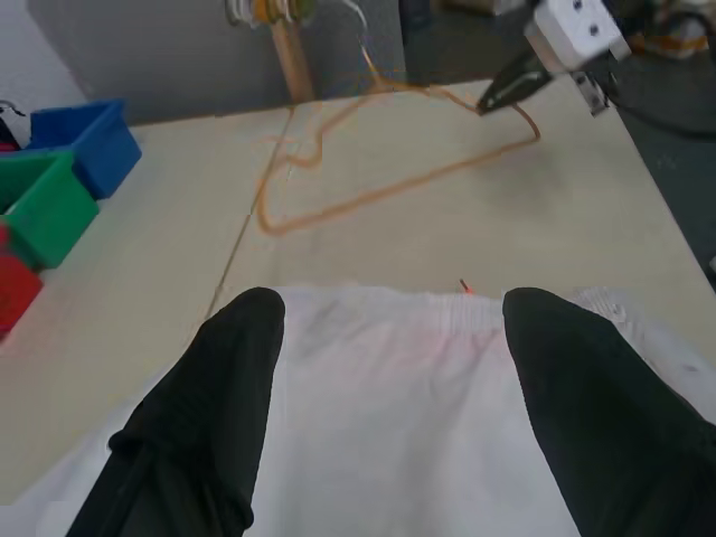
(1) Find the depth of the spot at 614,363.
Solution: 6.7 cm, roughly.
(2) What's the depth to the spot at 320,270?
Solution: I'd estimate 39.8 cm.
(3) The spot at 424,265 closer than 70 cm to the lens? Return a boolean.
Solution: True
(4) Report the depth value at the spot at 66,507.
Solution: Somewhere near 28.2 cm.
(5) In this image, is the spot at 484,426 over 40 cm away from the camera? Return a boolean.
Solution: False
